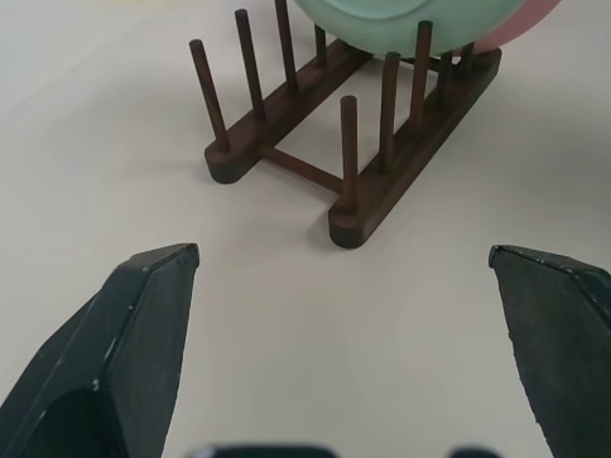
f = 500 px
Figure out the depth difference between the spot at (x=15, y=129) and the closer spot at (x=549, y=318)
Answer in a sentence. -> The spot at (x=15, y=129) is 290mm farther back.
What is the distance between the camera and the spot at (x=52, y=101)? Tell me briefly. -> Estimated at 391mm.
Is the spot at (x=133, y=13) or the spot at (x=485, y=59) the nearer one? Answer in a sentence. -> The spot at (x=485, y=59) is closer.
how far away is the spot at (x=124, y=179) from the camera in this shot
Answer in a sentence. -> It's about 328mm away.
